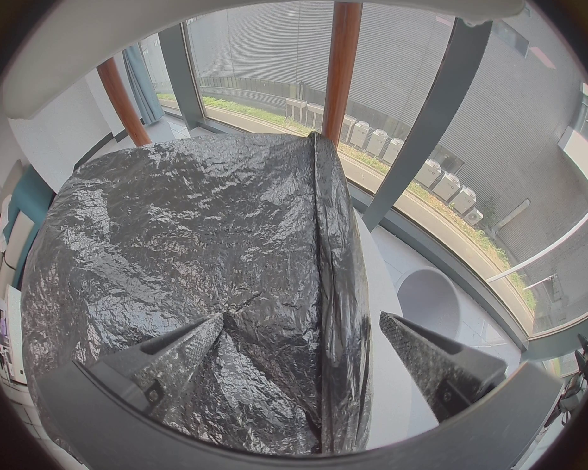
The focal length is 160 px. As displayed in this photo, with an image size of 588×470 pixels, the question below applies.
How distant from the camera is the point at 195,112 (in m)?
0.939

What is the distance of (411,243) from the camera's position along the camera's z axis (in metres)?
0.597

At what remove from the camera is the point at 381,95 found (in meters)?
0.374

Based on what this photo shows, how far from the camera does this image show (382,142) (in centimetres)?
48.6

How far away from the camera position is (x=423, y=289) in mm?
373

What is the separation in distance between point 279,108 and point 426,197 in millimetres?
732

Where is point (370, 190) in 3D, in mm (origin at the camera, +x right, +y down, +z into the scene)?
(332, -193, 660)

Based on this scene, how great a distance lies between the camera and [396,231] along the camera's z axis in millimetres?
615

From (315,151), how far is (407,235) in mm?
626

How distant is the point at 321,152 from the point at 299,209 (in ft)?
0.241

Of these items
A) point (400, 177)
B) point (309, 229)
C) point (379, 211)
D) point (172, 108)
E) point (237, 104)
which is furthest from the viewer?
point (172, 108)

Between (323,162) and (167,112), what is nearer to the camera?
(323,162)

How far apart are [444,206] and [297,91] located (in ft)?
2.380

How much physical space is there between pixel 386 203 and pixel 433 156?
0.232 m

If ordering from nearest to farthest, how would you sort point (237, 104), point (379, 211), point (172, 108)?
1. point (379, 211)
2. point (237, 104)
3. point (172, 108)

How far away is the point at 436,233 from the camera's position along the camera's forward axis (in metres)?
0.563

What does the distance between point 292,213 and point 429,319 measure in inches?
20.48

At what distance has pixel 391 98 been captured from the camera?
1.181 feet

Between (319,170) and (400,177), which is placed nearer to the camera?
(319,170)

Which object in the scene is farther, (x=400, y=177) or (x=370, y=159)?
(x=370, y=159)

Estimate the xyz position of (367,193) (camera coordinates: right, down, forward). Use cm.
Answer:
(31.8, -18.1, 66.7)

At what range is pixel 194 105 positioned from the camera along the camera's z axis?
35.40 inches

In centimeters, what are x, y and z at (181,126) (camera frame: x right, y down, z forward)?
(-96.4, -92.8, 108.4)
